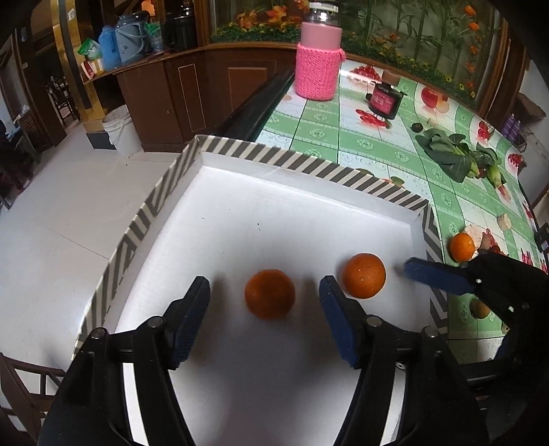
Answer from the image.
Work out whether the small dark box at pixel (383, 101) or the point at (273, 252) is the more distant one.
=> From the camera's viewpoint, the farther of the small dark box at pixel (383, 101) and the point at (273, 252) is the small dark box at pixel (383, 101).
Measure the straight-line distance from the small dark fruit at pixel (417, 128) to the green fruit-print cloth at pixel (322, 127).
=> The segment joining the small dark fruit at pixel (417, 128) and the green fruit-print cloth at pixel (322, 127) has a length of 20.7 centimeters.
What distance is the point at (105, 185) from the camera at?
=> In camera coordinates, the point at (105, 185) has a depth of 125.6 centimeters.
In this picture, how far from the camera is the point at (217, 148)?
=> In this image, the depth of the point at (217, 148) is roughly 17.6 centimeters.
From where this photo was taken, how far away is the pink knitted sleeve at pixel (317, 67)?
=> The range from the camera to the pink knitted sleeve at pixel (317, 67) is 26.7 centimeters.
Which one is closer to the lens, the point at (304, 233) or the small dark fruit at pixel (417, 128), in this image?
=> The nearer to the camera, of the point at (304, 233) and the small dark fruit at pixel (417, 128), is the point at (304, 233).
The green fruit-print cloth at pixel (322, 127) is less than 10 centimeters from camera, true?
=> No
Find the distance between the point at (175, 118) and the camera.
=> In this image, the depth of the point at (175, 118) is roughly 115.5 centimeters.
